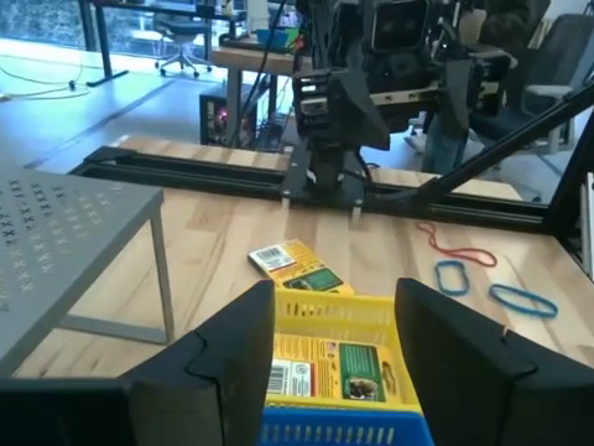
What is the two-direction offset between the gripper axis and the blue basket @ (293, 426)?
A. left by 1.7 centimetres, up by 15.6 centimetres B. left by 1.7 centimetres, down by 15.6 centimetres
B. left by 1.7 centimetres, down by 15.6 centimetres
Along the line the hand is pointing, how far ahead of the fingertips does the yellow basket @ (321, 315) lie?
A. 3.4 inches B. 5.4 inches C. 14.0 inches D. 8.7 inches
D. 8.7 inches
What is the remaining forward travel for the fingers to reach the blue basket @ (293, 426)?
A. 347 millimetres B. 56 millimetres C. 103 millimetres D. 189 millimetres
C. 103 millimetres
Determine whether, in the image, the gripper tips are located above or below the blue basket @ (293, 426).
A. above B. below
A. above
